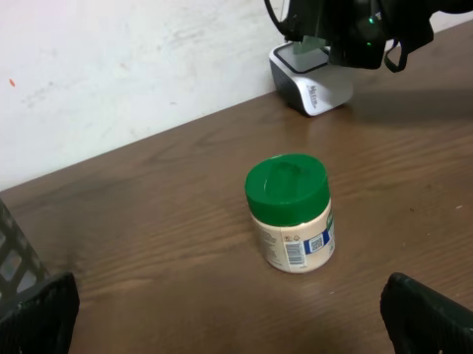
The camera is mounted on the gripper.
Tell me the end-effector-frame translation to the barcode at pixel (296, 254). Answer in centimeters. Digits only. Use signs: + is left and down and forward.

(-5.7, 9.9, 13.6)

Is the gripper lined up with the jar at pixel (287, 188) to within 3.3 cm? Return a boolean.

False

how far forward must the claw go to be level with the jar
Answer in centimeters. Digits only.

14.6

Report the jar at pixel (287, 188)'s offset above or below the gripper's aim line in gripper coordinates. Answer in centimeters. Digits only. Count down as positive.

4.3

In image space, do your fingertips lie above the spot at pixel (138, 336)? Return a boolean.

True

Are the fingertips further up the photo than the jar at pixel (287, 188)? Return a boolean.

False

